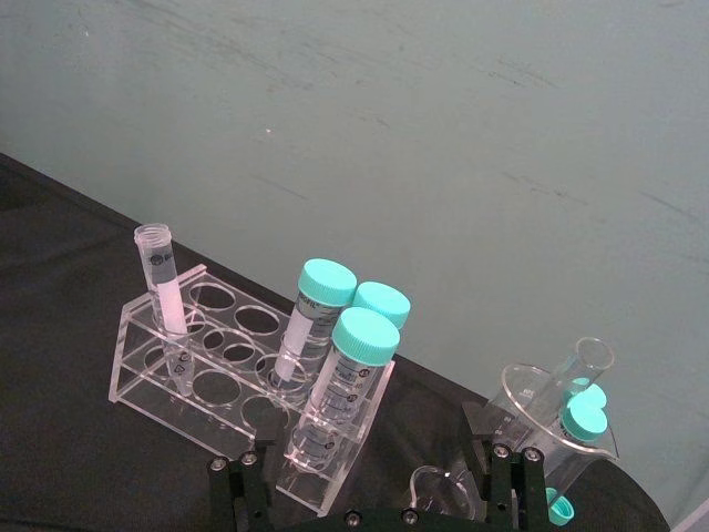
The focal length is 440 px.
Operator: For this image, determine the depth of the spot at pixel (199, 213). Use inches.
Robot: Roughly 34.1 in.
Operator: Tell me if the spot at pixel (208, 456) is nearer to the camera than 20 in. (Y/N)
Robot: Y
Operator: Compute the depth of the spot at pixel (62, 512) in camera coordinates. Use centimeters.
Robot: Looks like 21.4 cm.
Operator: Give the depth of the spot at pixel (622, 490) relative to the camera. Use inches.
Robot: Estimated at 14.3 in.
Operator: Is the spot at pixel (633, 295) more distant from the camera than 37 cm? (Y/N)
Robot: Y
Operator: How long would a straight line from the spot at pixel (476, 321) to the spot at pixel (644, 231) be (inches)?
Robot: It's about 11.7 in.
